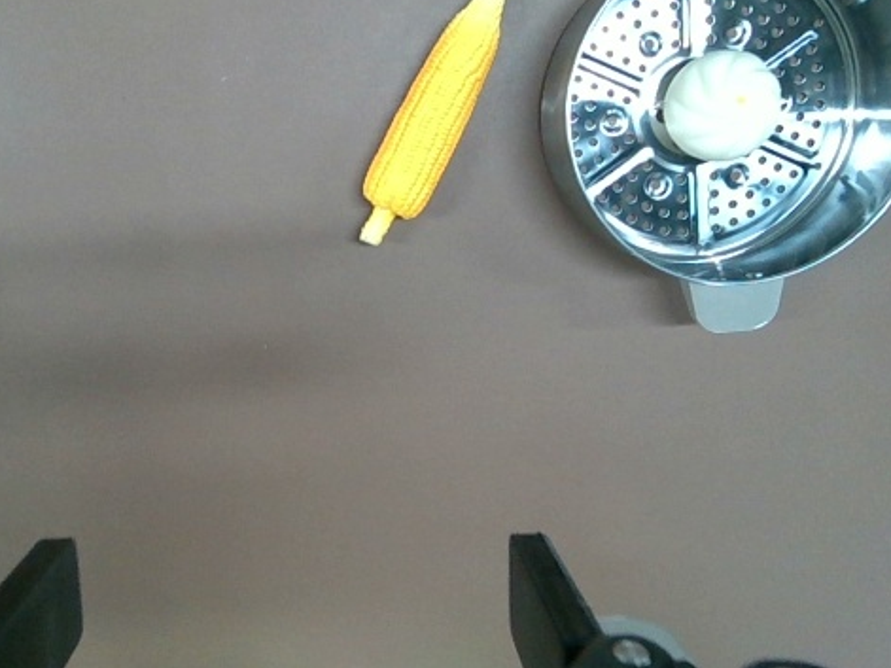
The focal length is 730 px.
**Question:** State the lateral offset of the corn with respect to the gripper tips.
1: 2.4 inches to the left
2: 2.4 inches to the right
**Answer:** 2

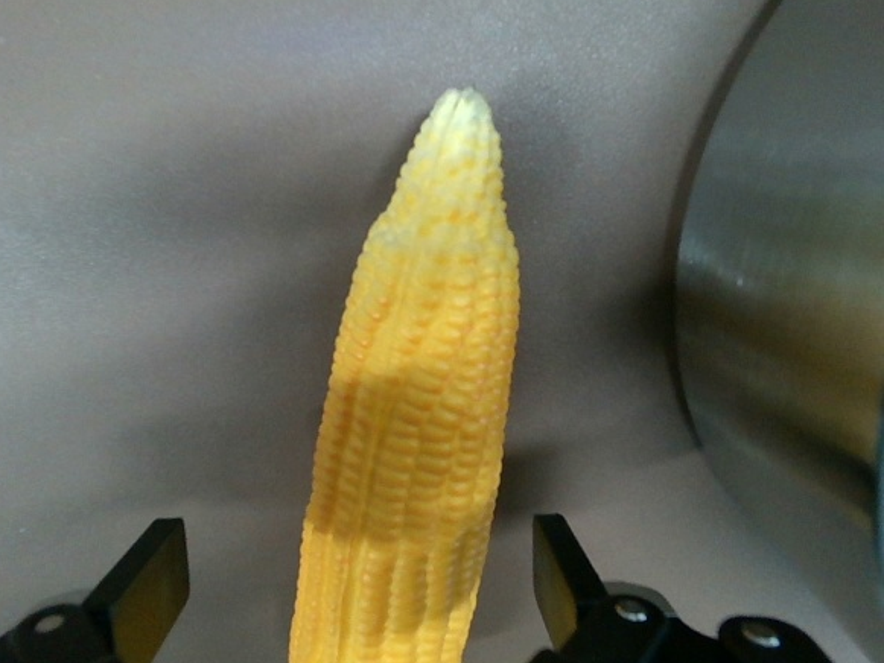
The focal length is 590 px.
**Question:** State the lateral offset of the corn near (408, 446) with respect to the gripper tips.
**Answer:** 0.5 inches to the right

